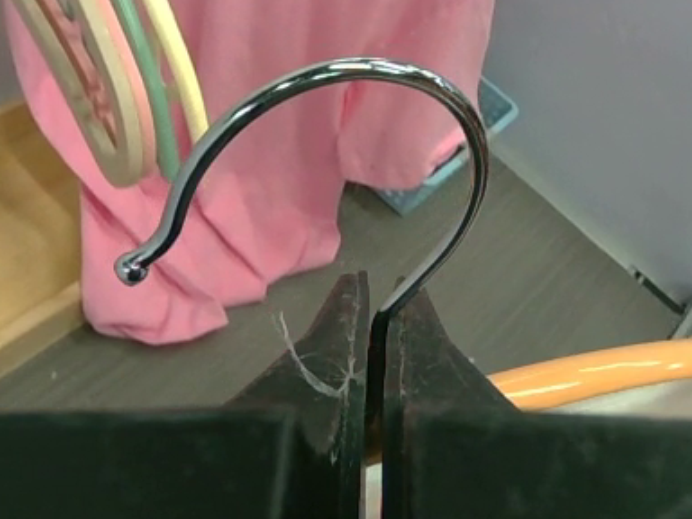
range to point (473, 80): 605mm.
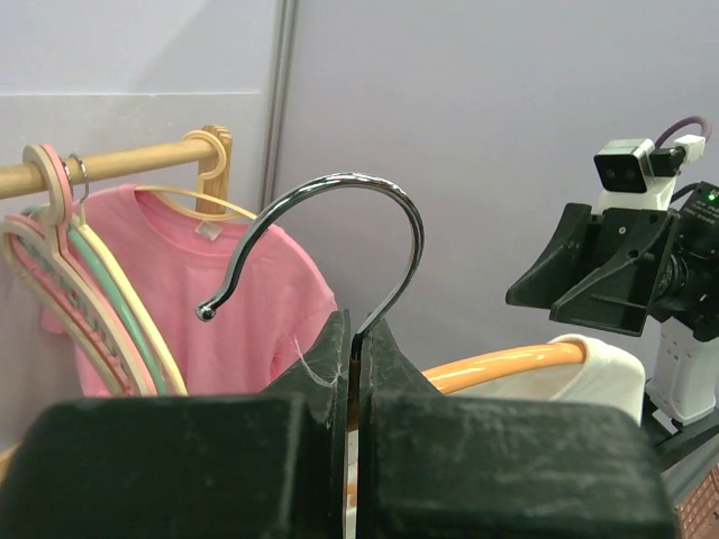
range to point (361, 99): 893mm.
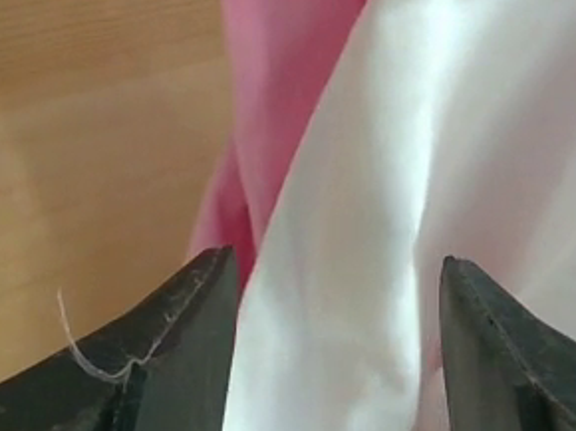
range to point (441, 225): 167mm.
